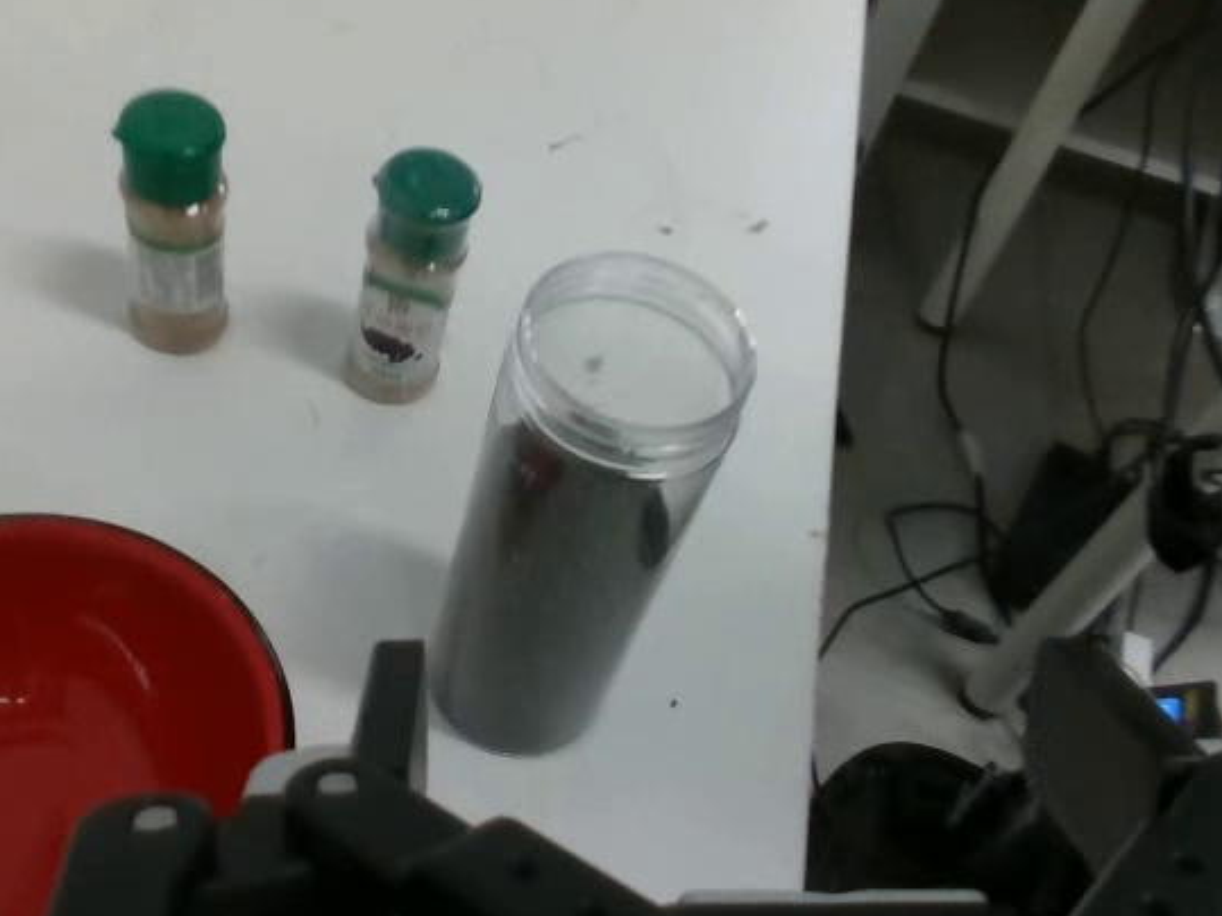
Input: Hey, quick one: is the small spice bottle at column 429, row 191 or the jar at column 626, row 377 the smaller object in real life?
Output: The small spice bottle.
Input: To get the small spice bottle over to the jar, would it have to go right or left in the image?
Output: Right.
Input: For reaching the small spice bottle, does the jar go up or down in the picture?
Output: Up.
